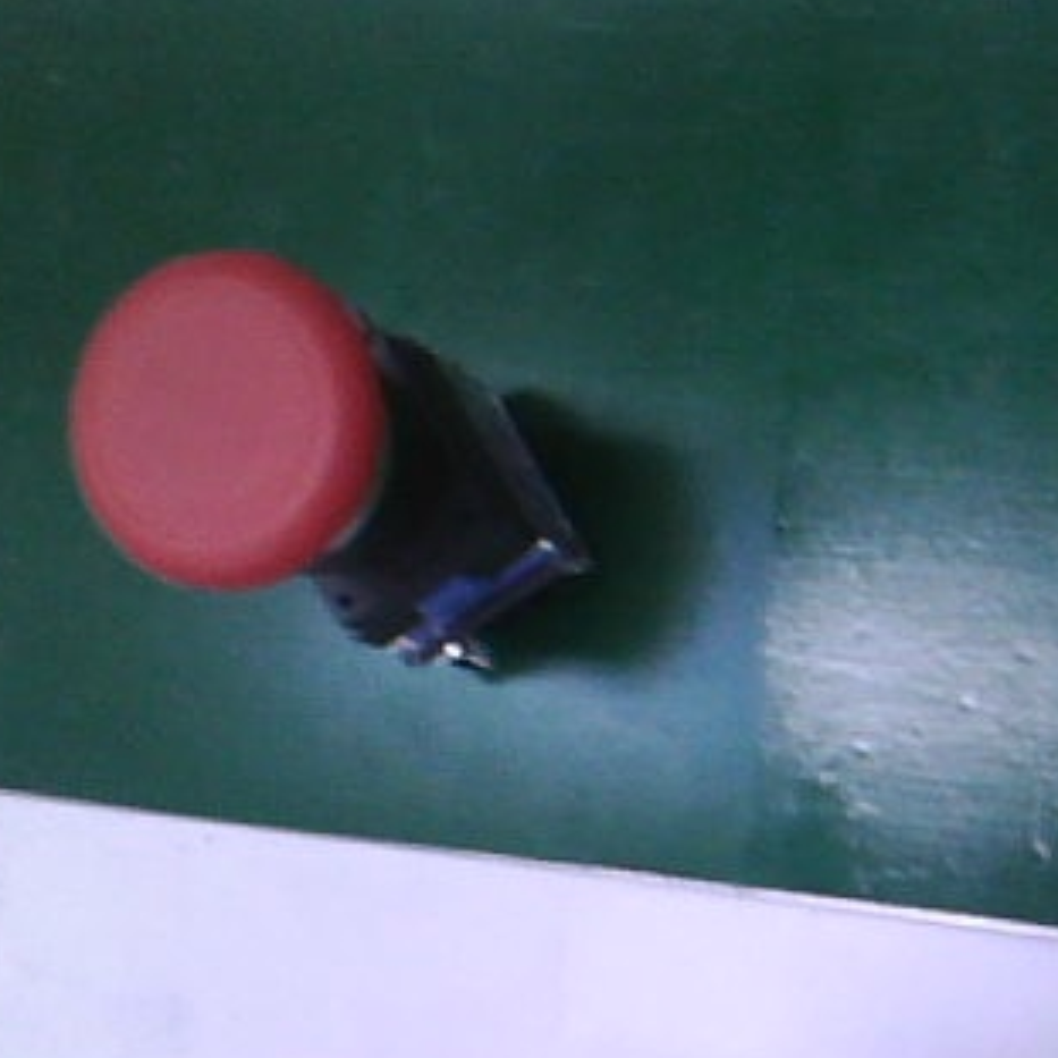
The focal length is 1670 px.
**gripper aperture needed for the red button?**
Approximately 38 mm

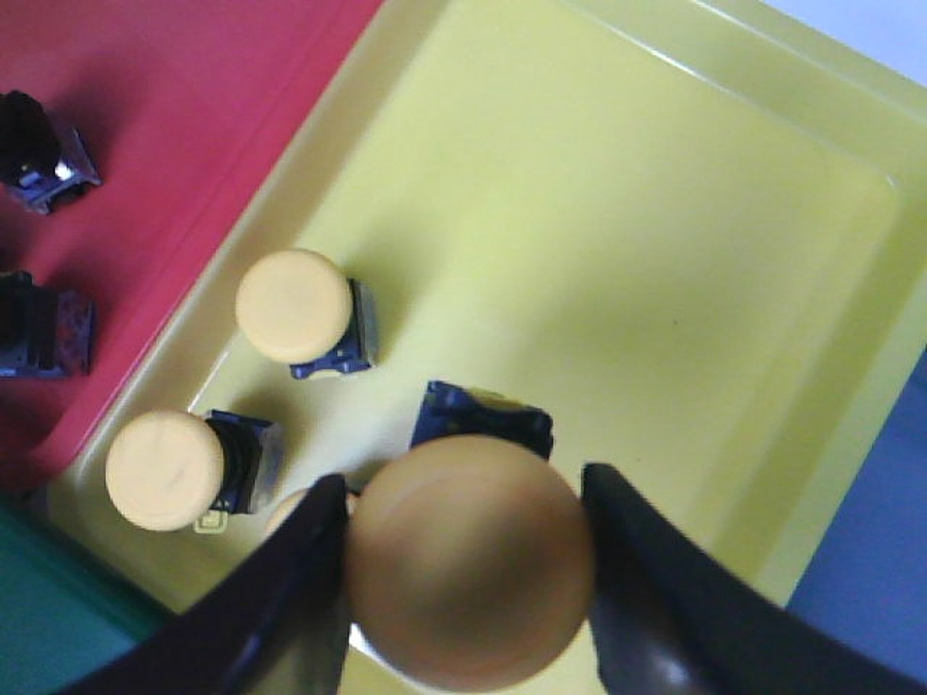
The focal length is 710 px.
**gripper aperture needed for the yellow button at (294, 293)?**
Approximately 37 mm

